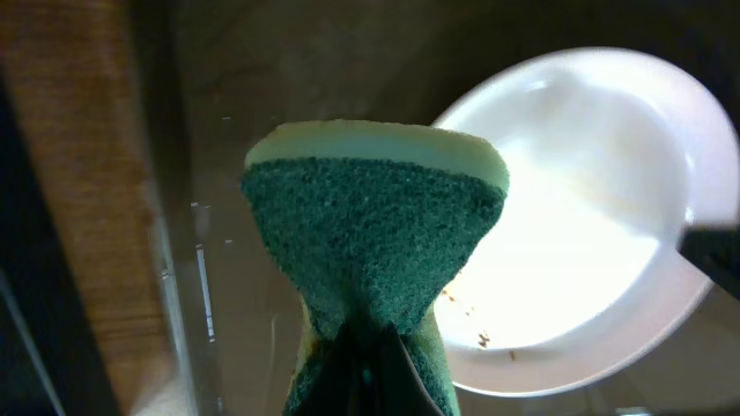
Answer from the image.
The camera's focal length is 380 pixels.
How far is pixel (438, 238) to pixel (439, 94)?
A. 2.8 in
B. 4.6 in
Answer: B. 4.6 in
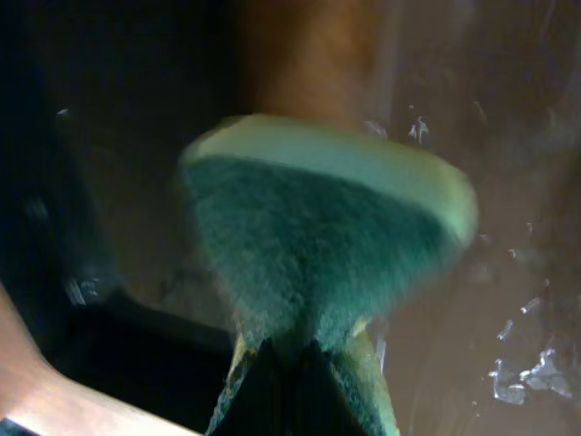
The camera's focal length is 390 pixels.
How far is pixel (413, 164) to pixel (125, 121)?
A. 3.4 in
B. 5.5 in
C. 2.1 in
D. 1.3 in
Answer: B. 5.5 in
